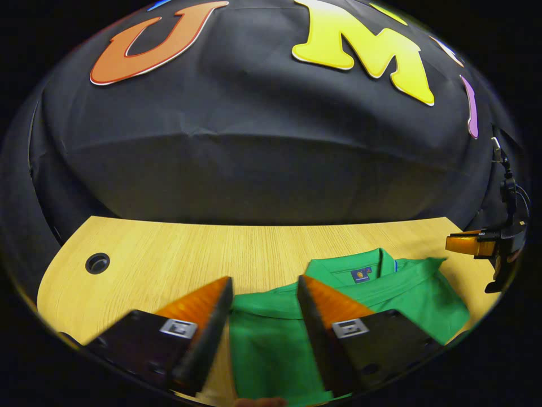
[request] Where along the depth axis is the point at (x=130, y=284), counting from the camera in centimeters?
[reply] The point at (x=130, y=284) has a depth from the camera of 16.7 cm.
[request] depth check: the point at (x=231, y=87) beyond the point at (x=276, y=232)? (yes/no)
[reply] No
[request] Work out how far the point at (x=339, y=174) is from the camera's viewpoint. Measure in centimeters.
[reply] The image puts the point at (x=339, y=174) at a depth of 30.9 cm.
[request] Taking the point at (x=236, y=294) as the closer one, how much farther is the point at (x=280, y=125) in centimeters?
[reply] How much farther the point at (x=280, y=125) is than the point at (x=236, y=294) from the camera: 6.2 cm.
